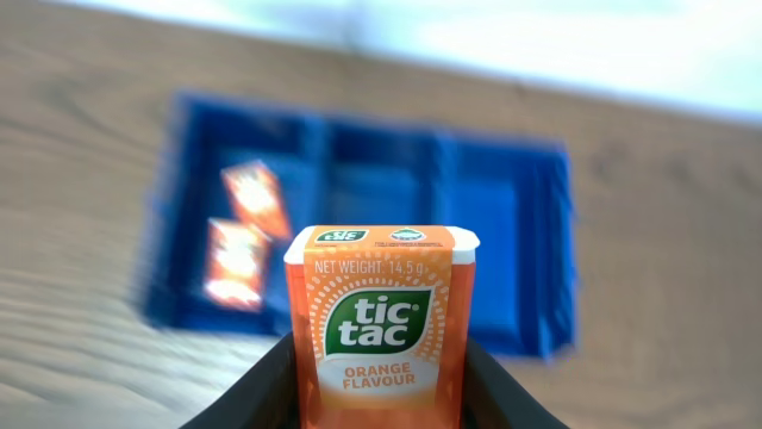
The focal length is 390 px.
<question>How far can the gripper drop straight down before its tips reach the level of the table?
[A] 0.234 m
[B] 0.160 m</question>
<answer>A</answer>
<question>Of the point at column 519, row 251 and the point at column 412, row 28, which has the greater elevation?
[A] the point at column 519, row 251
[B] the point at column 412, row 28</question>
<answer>B</answer>
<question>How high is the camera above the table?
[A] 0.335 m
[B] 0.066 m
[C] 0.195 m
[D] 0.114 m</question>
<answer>A</answer>
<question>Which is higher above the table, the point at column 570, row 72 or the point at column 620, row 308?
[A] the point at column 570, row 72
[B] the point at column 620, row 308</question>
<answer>A</answer>
